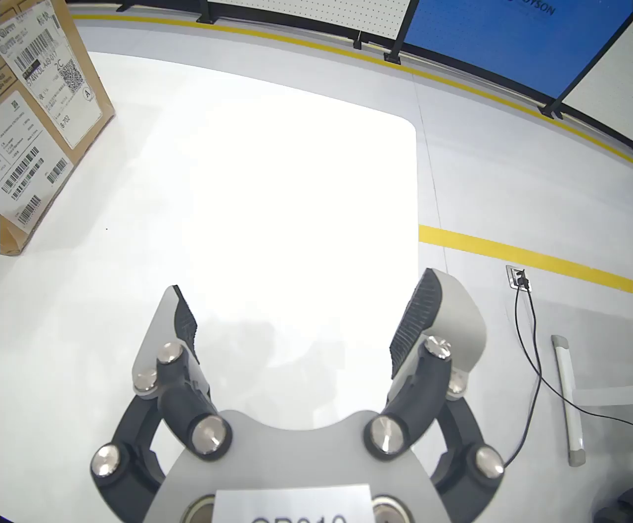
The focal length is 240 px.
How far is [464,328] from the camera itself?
0.077m

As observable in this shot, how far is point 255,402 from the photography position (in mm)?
193

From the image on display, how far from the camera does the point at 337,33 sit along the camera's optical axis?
1.822 meters

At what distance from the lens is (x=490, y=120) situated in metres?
1.713

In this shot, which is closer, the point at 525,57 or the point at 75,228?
the point at 75,228

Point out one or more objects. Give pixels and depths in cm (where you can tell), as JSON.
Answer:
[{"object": "black cable", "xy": [534, 367]}, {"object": "wall socket plate", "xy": [514, 277], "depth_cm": 104.6}]

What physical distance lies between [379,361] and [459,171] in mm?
1530

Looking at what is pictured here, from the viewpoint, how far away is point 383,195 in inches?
12.41

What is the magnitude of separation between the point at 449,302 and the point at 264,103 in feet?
1.313

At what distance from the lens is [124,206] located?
25.6 centimetres

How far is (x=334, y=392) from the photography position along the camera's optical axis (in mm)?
204

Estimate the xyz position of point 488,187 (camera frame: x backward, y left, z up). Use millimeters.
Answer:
(-1342, -1047, 395)

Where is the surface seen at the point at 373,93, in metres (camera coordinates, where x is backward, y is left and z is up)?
(-1.619, -0.447, 1.131)

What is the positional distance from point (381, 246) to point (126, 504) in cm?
26.8

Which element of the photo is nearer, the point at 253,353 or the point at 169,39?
the point at 253,353

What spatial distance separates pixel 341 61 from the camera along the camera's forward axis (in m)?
1.766

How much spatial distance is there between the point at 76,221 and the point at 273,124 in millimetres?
271

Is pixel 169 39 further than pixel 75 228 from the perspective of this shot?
Yes
